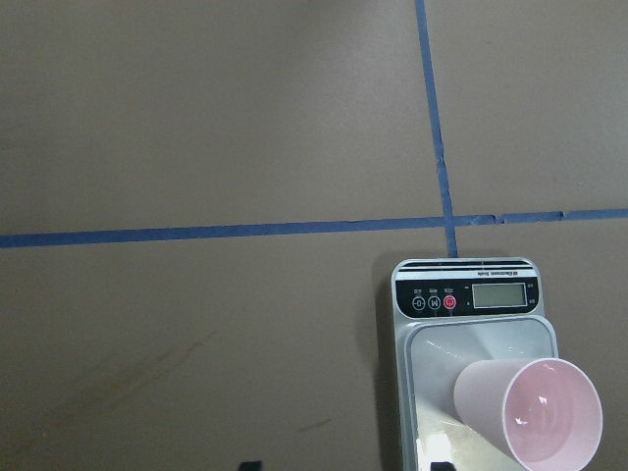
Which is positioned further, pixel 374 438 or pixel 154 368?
pixel 374 438

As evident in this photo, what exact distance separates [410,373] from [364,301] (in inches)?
2.85

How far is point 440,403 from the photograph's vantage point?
0.378 m

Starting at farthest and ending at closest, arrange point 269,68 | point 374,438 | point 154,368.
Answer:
point 269,68, point 374,438, point 154,368

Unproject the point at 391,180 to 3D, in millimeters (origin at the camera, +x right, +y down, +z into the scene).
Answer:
(72, -55, 432)

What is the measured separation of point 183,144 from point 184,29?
0.353ft

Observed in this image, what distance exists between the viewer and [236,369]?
0.379 metres

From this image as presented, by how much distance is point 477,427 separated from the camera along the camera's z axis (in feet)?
1.140

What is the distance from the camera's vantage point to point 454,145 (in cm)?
45.1

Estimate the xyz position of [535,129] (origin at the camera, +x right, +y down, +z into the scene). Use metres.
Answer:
(0.230, -0.114, 0.474)

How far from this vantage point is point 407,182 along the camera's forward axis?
0.435 metres

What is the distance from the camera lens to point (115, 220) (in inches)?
14.78

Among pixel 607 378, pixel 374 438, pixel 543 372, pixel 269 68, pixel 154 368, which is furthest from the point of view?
pixel 607 378

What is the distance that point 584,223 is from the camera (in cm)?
47.1

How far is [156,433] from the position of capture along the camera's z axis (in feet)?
1.180

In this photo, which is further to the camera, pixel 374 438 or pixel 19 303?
pixel 374 438

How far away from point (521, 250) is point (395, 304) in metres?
0.151

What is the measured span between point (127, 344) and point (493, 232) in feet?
1.137

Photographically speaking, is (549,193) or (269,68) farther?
(549,193)

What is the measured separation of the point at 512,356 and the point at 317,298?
6.97 inches

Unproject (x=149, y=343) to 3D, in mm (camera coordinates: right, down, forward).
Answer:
(-133, 85, 368)

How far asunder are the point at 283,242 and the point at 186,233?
3.24 inches

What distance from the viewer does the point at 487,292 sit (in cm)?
41.4
